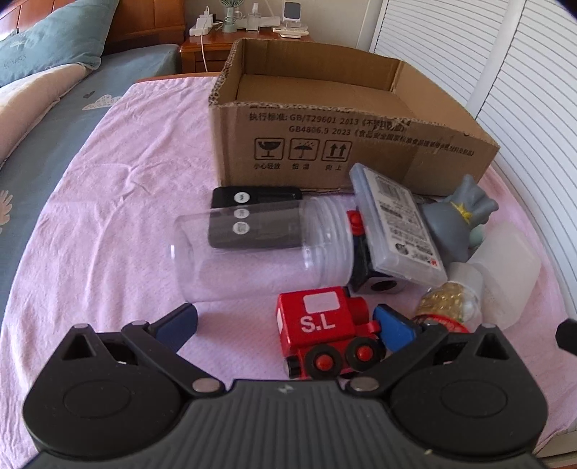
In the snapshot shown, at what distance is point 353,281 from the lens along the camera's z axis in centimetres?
16.1

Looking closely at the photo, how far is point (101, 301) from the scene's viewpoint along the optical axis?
0.474ft

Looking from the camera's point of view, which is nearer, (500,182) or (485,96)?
(500,182)

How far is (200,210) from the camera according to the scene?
19.6cm

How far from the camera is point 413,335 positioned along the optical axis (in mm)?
95

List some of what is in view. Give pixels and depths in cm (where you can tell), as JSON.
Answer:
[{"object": "capsule bottle", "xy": [447, 303], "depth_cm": 12.6}, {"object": "grey plastic case", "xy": [393, 220], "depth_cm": 14.9}, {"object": "red toy train", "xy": [325, 328], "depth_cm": 12.1}, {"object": "clear jar", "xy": [260, 249]}, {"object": "black remote", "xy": [252, 202]}, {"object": "pink cloth", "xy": [108, 224], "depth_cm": 17.9}]

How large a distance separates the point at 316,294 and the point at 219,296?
0.168 feet

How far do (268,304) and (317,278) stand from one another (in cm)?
4.1

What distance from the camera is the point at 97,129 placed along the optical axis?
0.25 m

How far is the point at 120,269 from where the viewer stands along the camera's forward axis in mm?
160

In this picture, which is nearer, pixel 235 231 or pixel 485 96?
pixel 235 231

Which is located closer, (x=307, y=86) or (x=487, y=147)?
(x=487, y=147)

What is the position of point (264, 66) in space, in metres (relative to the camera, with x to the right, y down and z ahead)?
(-0.030, -0.251, 0.327)

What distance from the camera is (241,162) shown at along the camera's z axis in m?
0.18

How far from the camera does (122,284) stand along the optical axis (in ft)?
0.51

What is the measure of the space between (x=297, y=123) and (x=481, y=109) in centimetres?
61.5

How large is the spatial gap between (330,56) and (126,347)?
0.41 metres

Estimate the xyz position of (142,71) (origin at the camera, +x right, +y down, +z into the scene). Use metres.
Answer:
(-0.400, -0.476, 0.563)
